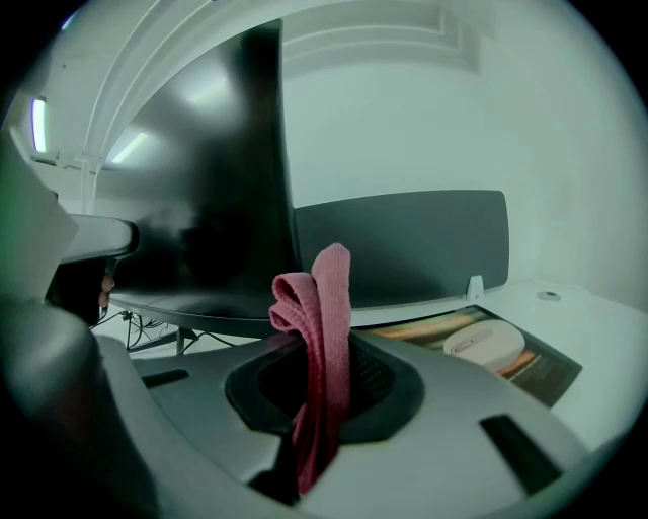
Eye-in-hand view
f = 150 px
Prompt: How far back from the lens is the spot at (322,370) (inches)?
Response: About 3.0 inches

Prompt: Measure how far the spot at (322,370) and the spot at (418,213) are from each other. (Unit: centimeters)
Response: About 31.5 centimeters

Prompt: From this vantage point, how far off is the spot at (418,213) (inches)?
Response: About 10.9 inches

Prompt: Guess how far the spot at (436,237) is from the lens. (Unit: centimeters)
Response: About 27.4 centimeters

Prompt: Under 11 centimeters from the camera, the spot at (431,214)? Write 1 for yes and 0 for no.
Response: 0

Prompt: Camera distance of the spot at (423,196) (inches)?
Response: About 10.6 inches

